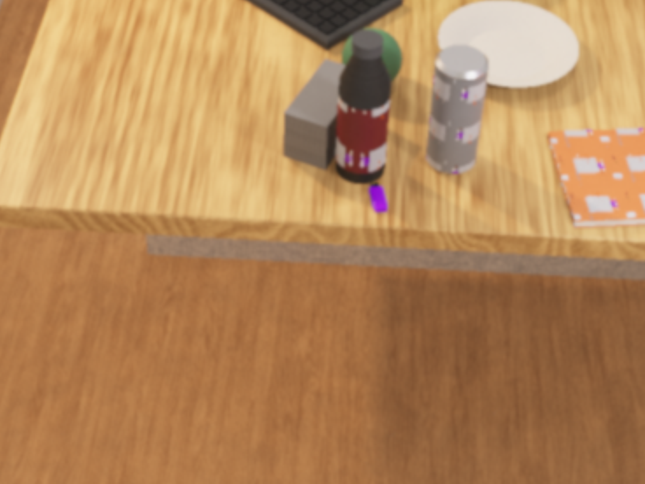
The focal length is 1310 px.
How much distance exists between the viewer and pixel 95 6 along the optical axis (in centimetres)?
153.1

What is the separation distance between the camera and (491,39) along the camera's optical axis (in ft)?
4.924

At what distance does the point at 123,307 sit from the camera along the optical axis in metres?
2.363

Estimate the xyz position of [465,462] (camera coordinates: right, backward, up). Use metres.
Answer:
(0.233, -2.146, -0.358)

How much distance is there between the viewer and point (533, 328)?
7.693 feet

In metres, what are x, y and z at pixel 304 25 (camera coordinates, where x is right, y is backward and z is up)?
(-0.021, -1.493, 0.247)

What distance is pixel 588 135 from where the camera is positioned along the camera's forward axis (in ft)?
4.517

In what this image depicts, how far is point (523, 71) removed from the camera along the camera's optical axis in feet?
4.795

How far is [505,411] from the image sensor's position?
2.218 meters

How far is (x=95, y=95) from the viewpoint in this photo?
1419 mm

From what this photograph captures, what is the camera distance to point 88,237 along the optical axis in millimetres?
2481
